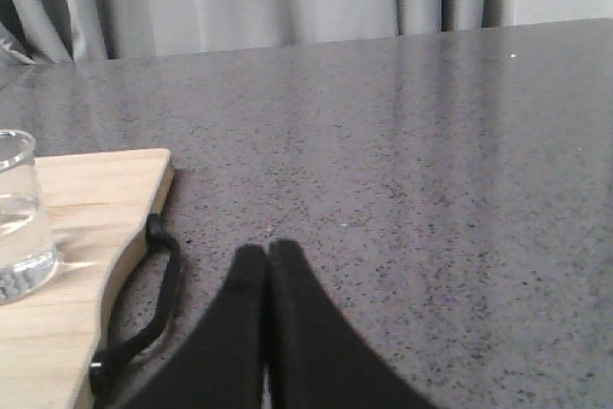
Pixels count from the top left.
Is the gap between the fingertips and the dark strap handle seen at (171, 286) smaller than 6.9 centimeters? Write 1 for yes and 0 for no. 0
